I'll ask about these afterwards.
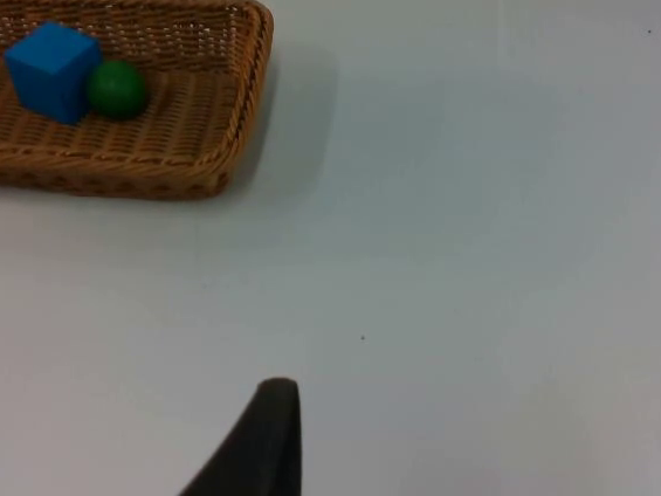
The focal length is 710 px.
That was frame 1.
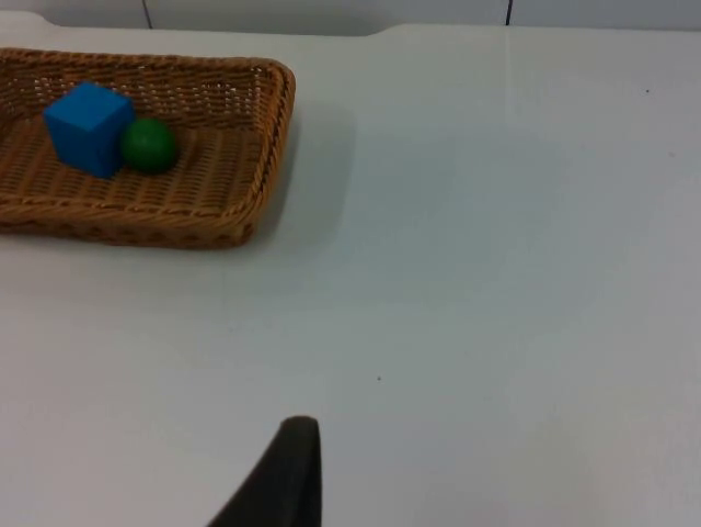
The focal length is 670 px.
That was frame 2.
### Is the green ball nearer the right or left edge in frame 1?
left

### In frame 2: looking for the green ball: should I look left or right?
left

